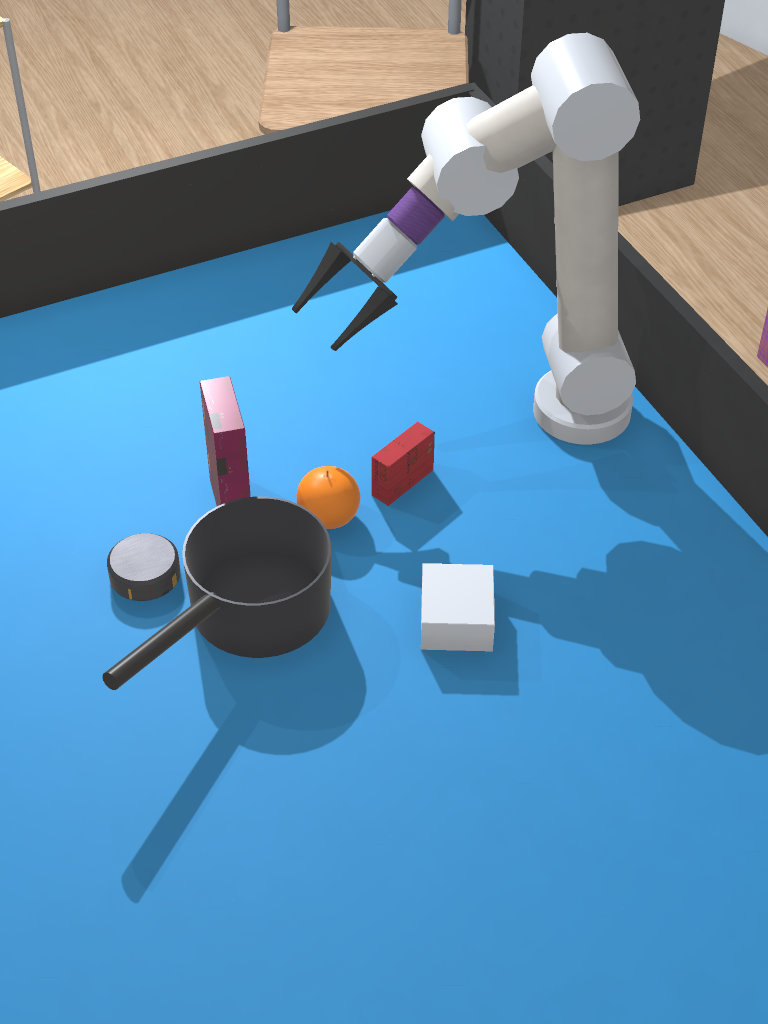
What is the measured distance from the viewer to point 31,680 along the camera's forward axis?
181.2 centimetres

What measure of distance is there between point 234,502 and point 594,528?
450mm

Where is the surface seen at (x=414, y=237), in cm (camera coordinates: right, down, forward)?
(3.7, -32.9, 191.4)

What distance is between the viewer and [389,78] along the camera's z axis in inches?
134.90

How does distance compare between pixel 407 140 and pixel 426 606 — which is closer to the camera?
pixel 426 606

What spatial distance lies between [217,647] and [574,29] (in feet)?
6.91

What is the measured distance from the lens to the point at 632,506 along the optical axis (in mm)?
2007

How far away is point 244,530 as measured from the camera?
1.92m

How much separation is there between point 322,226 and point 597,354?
1.964 ft

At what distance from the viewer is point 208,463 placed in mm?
2011

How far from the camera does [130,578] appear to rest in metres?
1.87

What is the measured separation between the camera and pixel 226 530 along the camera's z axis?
1.90 m

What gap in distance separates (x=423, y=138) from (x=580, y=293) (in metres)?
0.27

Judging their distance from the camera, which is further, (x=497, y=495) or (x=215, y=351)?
(x=215, y=351)

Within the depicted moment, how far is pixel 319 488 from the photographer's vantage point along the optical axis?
1931 millimetres

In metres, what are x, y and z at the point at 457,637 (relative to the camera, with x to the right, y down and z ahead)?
(0.084, 0.144, 1.826)

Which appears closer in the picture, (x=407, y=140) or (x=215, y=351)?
(x=215, y=351)
